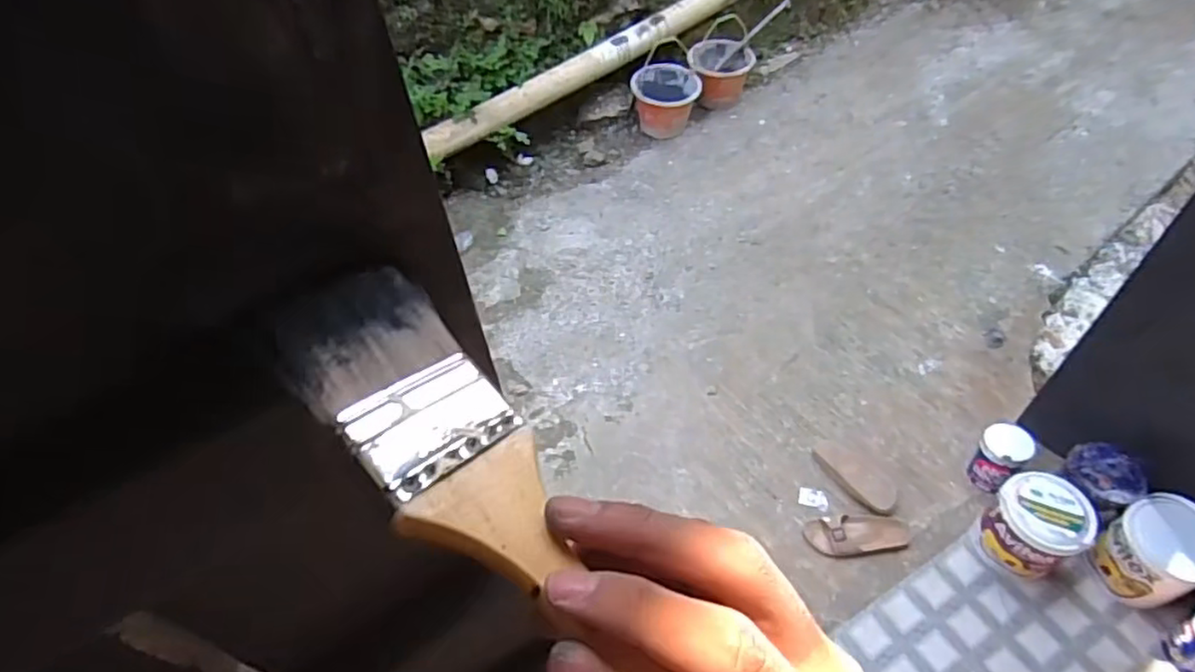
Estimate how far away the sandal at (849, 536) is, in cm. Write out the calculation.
Edge pixels: (804, 538), (909, 532)
Actual size ≈ 26.2 cm
Apparent size = √((909 - 804)² + (538 - 532)²) = 105 px
Focal length ≈ 660 px
Distance = focal length × actual size / apparent size = 660 × 26.2 / 105 = 164.7 cm
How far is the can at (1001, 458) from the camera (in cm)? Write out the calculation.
Edge pixels: (971, 482), (1024, 428)
Actual size ≈ 19.3 cm
Apparent size = √((1024 - 971)² + (482 - 428)²) = 76 px
Distance = focal length × actual size / apparent size = 660 × 19.3 / 76 = 167.6 cm
